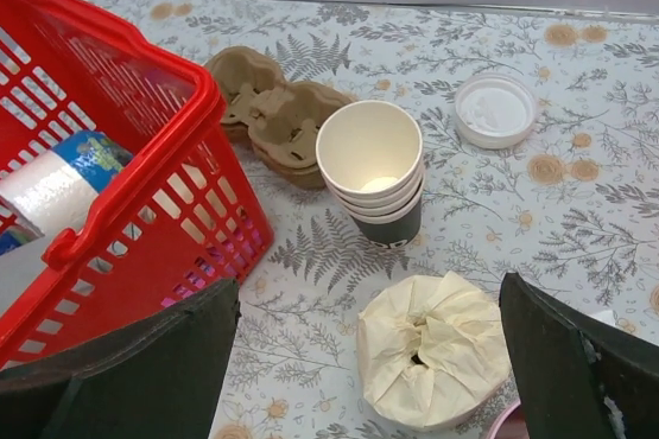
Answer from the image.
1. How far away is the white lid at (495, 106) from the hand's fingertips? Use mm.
445 mm
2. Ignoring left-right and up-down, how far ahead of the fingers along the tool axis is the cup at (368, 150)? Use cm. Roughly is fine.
25 cm
